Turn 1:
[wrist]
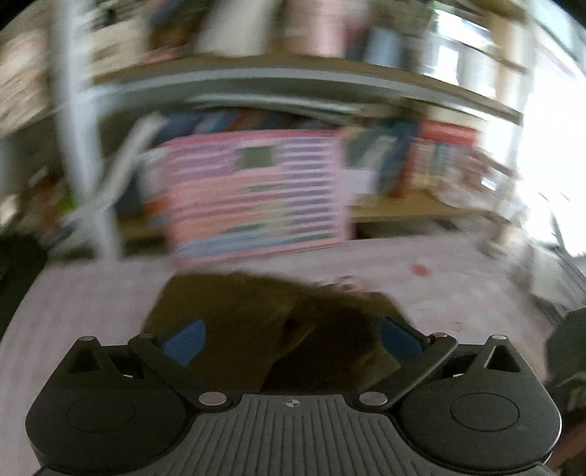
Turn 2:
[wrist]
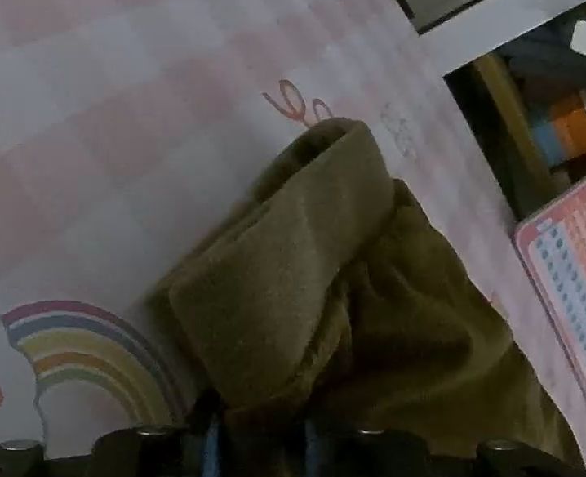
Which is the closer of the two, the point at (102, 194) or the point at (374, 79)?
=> the point at (102, 194)
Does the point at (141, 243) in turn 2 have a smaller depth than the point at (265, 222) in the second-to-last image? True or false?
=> true
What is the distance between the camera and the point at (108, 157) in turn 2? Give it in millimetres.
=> around 165mm
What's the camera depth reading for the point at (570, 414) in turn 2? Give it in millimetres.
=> around 462mm
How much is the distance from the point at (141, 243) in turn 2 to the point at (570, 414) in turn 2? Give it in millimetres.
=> around 431mm
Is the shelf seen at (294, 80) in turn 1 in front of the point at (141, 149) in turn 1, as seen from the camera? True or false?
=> false
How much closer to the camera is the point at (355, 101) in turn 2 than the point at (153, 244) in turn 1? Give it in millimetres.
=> 165mm
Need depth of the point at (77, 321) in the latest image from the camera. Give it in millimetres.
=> around 139mm
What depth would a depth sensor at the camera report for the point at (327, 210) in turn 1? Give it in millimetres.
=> around 484mm
